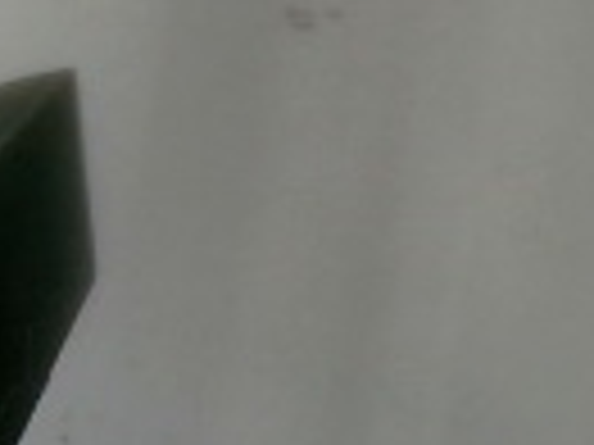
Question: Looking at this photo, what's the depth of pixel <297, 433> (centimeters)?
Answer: 29.6

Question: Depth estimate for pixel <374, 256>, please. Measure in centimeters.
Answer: 28.4

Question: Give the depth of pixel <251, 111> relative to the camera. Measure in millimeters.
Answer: 283

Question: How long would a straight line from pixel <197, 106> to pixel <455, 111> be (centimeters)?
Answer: 7.4

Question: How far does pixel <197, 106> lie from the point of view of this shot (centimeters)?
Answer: 28.5

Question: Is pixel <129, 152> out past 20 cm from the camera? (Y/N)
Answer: Y

